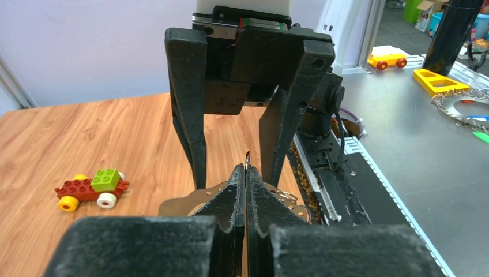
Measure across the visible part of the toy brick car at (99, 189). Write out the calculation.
Physical span ≈ 11.1 cm
Endpoints: (56, 194), (127, 186)
Apparent span = √((127 − 56)² + (194 − 186)²) = 71 px
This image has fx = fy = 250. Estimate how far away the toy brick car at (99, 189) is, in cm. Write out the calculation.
Depth = focal length × physical span / apparent span = 250 × 11.1 / 71 = 39.1 cm
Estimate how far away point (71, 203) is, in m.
0.399
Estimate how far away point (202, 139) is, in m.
0.171
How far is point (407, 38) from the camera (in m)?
3.108
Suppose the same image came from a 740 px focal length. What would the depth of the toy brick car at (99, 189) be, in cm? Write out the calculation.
Depth = focal length × physical span / apparent span = 740 × 11.1 / 71 = 115.7 cm
